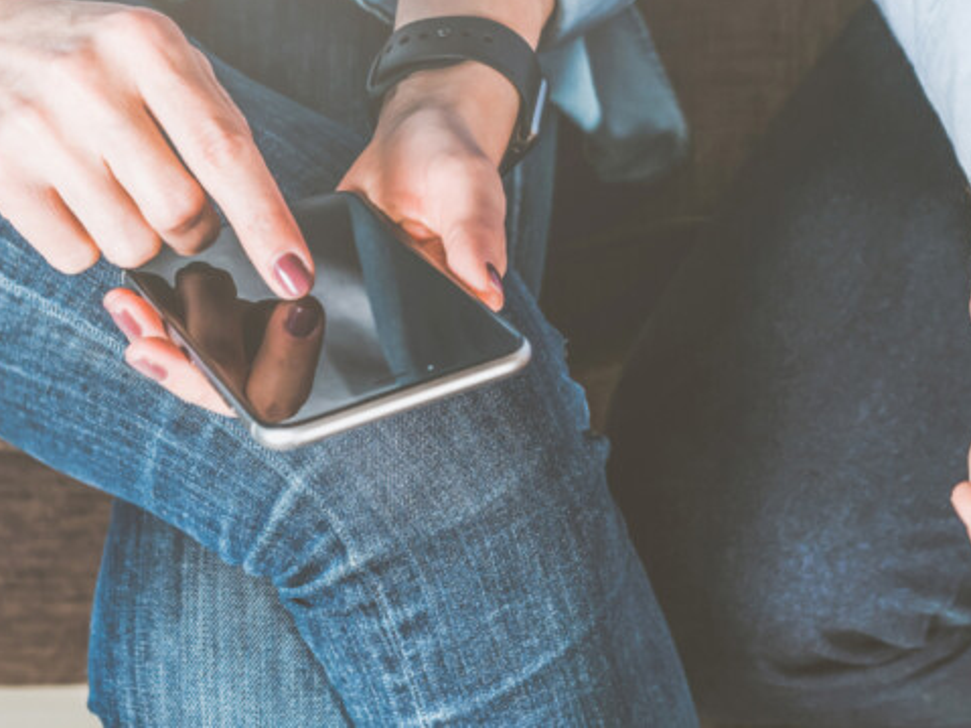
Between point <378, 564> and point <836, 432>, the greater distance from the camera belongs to point <836, 432>.
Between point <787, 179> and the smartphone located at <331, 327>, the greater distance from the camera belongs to point <787, 179>.
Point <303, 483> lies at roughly 551 millimeters from the camera.
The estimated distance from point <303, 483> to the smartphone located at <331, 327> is 49 millimeters.
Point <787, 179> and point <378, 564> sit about 235 millimeters from each other.
